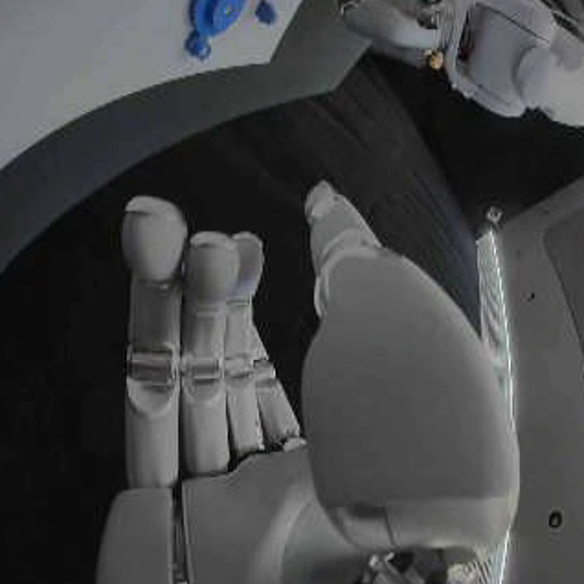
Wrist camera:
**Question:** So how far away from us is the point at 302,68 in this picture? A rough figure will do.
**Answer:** 0.43 metres

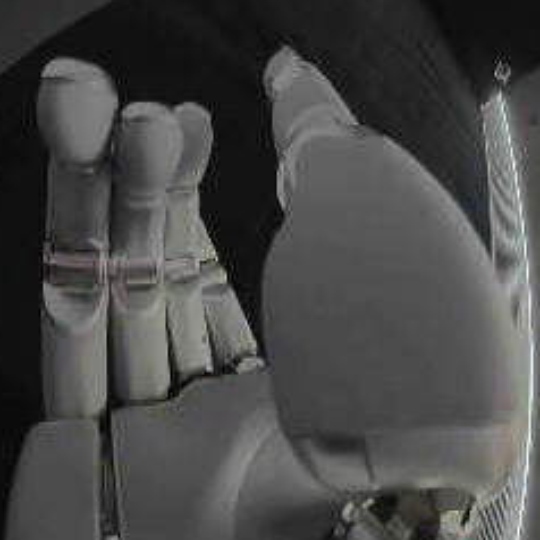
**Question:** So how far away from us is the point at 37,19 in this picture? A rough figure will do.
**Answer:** 0.19 metres

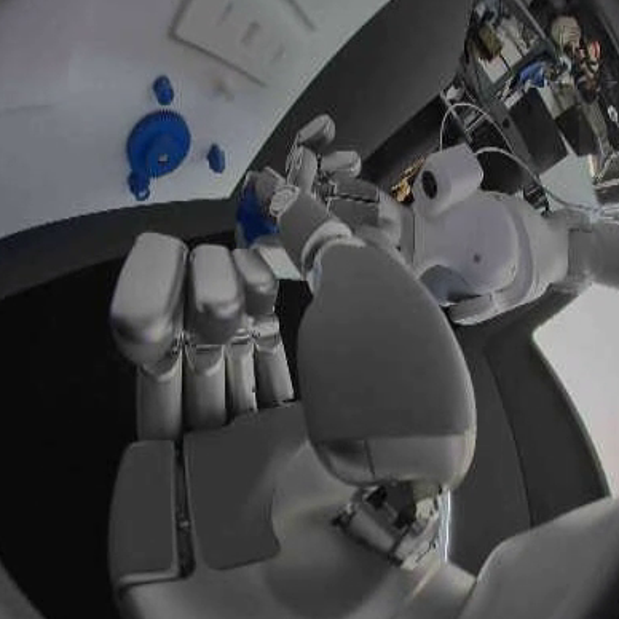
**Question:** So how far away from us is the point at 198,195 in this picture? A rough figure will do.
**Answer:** 0.25 metres

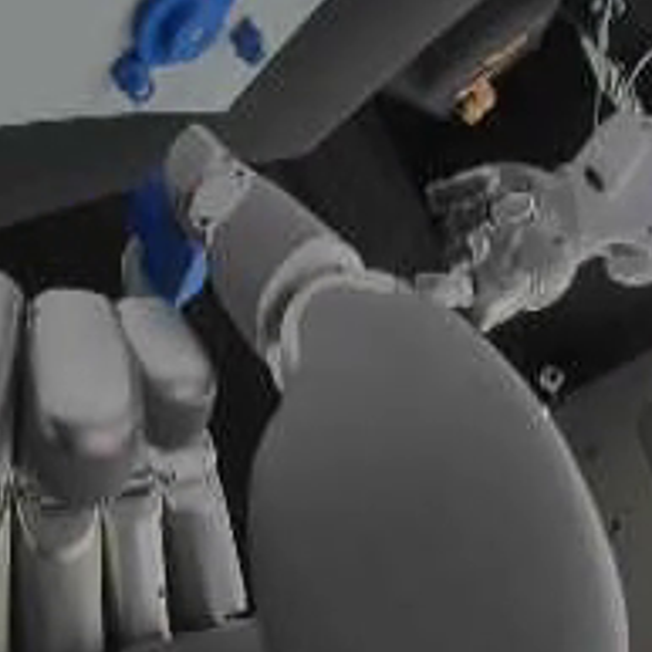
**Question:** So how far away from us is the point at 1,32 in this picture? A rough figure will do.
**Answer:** 0.14 metres

